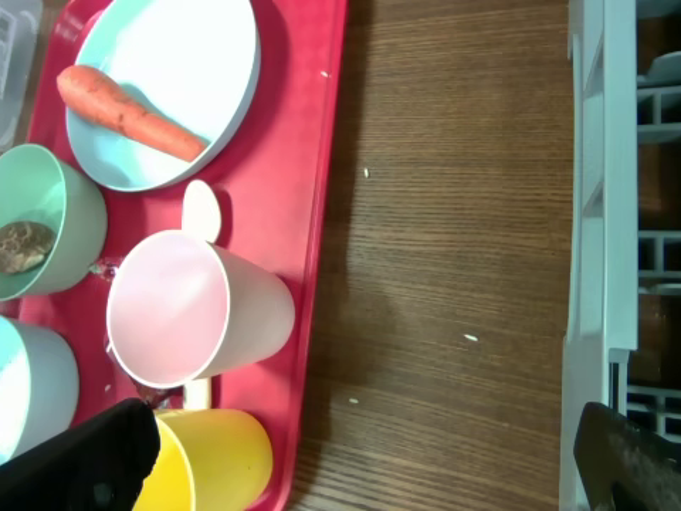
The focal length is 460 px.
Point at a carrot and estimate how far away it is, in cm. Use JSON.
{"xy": [97, 98], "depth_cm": 34.2}
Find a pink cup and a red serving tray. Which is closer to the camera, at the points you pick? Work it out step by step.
Pink cup: pixel (200, 307), depth ≈ 28.1 cm
Red serving tray: pixel (267, 175), depth ≈ 31.5 cm
Compare the depths: 28.1 < 31.5
Answer: pink cup
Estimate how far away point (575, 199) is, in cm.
21.3
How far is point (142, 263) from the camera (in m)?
0.241
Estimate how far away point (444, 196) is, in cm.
26.9
